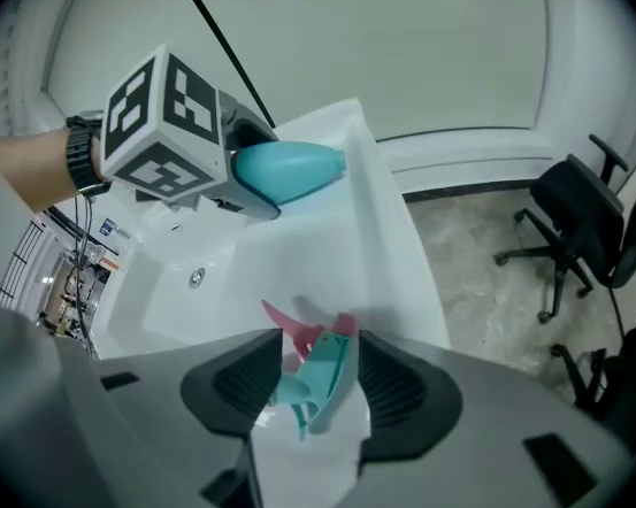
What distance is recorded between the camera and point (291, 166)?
0.612 ft

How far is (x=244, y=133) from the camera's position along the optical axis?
7.03 inches

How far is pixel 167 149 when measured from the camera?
2.60 inches

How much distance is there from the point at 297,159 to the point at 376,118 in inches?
40.20

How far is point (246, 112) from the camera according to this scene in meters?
0.161

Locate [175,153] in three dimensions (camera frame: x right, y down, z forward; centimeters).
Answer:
(-7.9, -5.5, 7.1)

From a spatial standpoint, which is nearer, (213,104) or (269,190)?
(213,104)

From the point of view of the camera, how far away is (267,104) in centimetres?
79.4

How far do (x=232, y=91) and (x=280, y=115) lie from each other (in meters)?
0.323

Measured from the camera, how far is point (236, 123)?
0.153 metres

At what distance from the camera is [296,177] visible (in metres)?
0.197

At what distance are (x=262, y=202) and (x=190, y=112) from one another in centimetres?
13.4

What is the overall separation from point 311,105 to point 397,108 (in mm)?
500

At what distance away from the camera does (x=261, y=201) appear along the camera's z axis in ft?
0.660

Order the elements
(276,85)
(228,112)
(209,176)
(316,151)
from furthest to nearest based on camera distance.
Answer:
(276,85)
(316,151)
(228,112)
(209,176)

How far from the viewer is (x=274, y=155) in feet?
0.597

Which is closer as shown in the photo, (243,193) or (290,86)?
(243,193)

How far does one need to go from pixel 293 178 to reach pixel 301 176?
0.010 metres

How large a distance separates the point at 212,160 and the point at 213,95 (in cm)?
5.8

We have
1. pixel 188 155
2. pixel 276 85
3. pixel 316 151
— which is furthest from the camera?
pixel 276 85

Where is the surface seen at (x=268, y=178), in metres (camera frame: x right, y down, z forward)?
(-0.059, -0.090, 0.192)

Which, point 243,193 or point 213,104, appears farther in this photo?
point 243,193

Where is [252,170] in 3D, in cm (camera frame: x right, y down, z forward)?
(-7.7, -9.8, 18.4)
